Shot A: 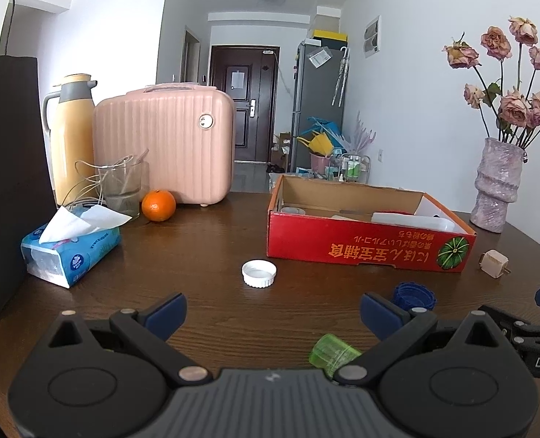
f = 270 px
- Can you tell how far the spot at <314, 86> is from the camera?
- 2.74 m
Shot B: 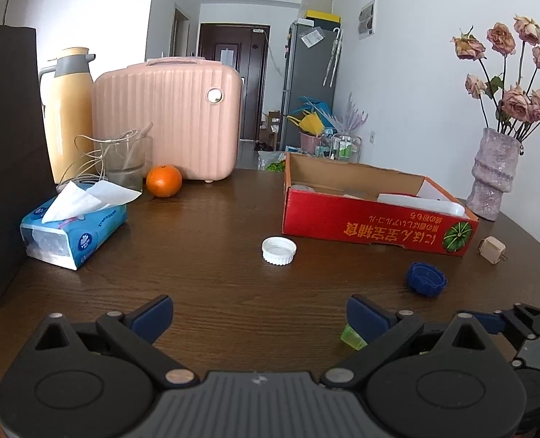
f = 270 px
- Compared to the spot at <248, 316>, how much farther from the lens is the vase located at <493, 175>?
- 0.28 m
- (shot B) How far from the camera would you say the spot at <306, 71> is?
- 2.68 m
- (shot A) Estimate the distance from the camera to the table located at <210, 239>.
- 0.42 m
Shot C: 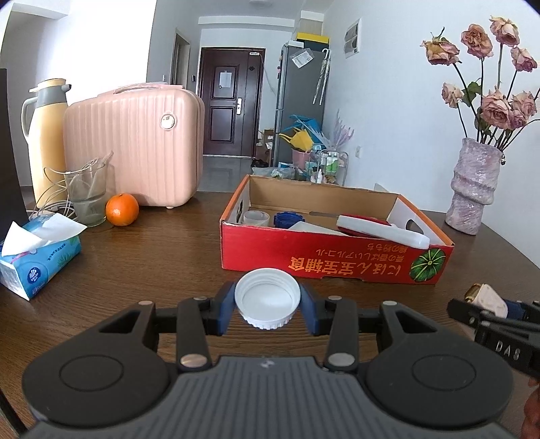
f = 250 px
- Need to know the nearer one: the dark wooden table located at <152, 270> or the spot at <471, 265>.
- the dark wooden table located at <152, 270>
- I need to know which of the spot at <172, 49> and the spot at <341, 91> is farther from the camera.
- the spot at <172, 49>
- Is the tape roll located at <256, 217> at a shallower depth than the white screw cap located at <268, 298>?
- nope
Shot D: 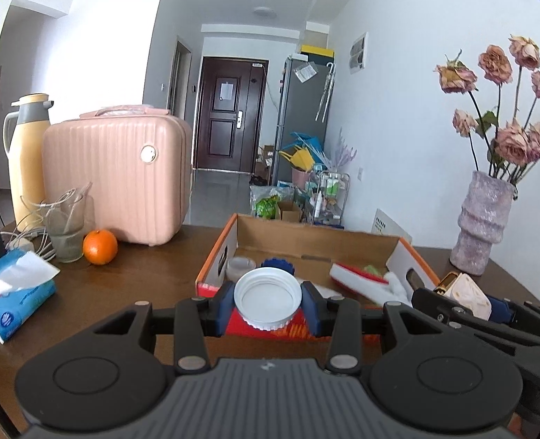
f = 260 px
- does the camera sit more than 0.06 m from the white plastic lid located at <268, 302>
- yep
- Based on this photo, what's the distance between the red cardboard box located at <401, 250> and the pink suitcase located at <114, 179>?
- 0.53 m
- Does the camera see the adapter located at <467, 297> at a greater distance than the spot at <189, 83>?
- nope
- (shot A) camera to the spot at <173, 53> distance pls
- 2.56 m
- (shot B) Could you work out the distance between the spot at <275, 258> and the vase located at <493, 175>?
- 0.63 m
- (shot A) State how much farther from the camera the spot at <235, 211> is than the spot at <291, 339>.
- 0.30 m
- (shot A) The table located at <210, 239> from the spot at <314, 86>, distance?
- 2.83 m
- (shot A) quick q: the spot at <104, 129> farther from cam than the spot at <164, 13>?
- nope
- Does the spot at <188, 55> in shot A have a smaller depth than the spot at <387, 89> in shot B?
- nope
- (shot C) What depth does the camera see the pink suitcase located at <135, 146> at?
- 0.40 m
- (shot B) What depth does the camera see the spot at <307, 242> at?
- 0.37 m
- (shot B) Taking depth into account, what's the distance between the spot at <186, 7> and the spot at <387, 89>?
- 3.18 m
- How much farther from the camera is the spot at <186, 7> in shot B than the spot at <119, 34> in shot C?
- 1.14 m
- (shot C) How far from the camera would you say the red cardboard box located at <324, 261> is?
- 0.31 m
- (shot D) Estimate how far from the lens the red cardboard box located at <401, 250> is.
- 0.44 m
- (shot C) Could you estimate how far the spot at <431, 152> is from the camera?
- 0.95 m
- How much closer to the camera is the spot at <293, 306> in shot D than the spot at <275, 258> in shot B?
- 0.18 m
